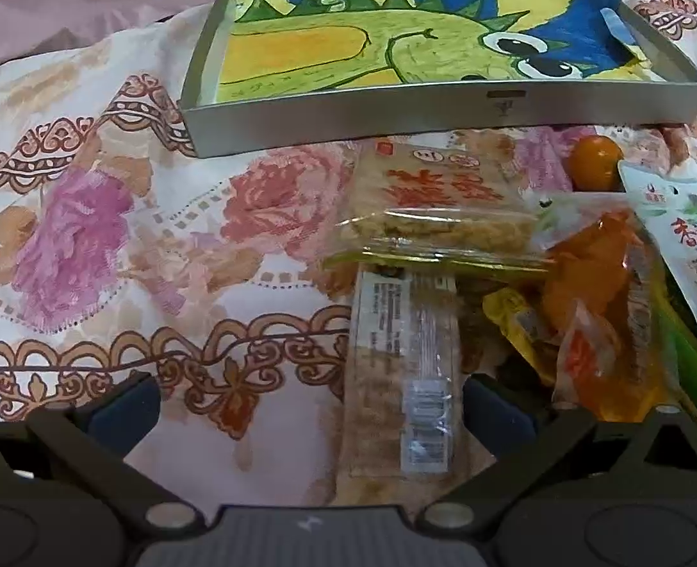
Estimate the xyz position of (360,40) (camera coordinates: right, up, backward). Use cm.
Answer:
(1.2, 18.9, -33.7)

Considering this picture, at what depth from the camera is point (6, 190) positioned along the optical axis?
238mm

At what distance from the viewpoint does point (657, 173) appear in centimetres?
23.3

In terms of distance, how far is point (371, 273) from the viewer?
18.2 cm

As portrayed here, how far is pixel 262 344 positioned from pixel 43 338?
10.4 cm

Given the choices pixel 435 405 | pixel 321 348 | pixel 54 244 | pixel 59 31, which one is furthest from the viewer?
pixel 59 31

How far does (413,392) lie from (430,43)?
0.949 feet

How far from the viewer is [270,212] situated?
0.781 ft

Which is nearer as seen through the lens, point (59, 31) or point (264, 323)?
point (264, 323)

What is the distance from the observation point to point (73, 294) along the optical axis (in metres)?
0.19

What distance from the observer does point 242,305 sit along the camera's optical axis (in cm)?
19.9

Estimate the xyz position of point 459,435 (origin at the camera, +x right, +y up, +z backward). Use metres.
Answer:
(0.033, -0.045, -0.134)

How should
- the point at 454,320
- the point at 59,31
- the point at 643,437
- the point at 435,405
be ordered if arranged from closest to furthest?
the point at 643,437, the point at 435,405, the point at 454,320, the point at 59,31

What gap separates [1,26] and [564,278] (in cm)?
59.6

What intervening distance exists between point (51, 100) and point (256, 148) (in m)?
0.18

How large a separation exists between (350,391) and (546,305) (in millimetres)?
79

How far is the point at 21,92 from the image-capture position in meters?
0.30

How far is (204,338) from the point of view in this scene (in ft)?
0.61

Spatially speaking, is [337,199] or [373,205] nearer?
[373,205]

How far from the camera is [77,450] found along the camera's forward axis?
7.4 cm

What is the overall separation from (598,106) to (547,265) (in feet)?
0.50

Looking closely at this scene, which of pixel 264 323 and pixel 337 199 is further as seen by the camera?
pixel 337 199

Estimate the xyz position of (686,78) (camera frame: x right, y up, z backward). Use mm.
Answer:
(252, 144, -258)
